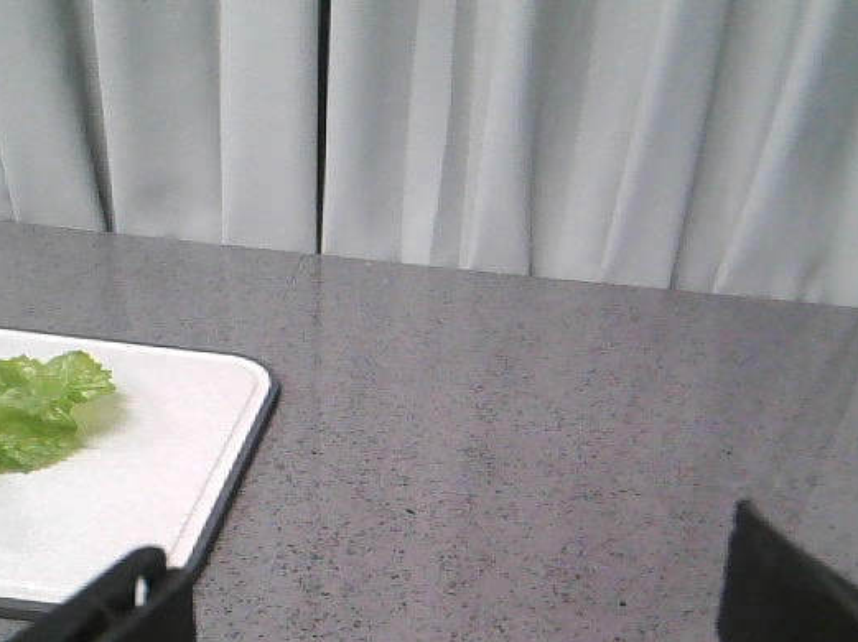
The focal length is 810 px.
**How long is a straight line from the fingertips to the lettuce (m)?**
around 0.43 meters

**What's the straight-line gap from fingertip to the cutting board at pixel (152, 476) (m)?**
around 0.38 meters

